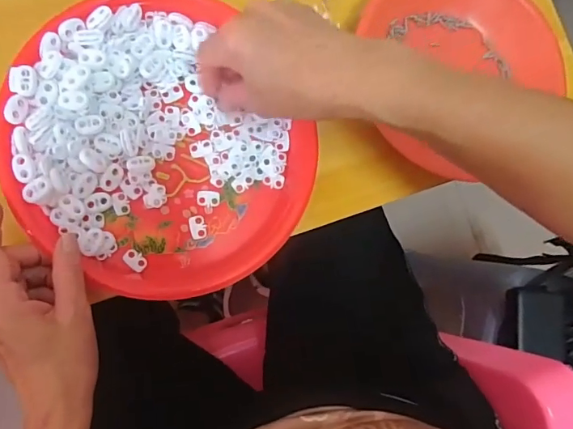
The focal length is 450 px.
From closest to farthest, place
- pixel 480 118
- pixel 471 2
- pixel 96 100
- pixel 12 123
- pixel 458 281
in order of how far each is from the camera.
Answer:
pixel 480 118
pixel 12 123
pixel 96 100
pixel 471 2
pixel 458 281

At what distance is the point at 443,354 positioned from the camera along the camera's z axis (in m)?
0.490

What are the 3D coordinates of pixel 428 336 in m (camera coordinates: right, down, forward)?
(0.139, 0.124, 0.487)

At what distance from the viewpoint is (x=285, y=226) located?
361mm

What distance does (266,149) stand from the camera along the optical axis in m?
0.380

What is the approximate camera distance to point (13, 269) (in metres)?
0.273

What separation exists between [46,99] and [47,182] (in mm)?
65

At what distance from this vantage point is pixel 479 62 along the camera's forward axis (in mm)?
460

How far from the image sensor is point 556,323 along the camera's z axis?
0.657 meters

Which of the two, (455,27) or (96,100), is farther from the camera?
(455,27)

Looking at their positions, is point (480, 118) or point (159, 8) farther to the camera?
point (159, 8)

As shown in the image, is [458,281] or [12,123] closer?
[12,123]

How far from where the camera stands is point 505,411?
46.5 cm

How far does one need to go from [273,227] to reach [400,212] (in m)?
0.681

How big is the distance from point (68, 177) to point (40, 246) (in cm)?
5.6

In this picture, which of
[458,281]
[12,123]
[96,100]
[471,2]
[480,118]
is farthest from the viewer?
[458,281]

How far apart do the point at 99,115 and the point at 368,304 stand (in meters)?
0.337

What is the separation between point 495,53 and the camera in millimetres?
463

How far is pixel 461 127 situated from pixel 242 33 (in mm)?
140

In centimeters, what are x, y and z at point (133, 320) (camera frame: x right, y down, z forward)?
(-23.8, 16.4, 66.0)

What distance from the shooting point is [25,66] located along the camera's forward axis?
303 mm

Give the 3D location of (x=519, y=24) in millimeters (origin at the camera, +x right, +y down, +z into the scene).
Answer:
(203, -171, 453)
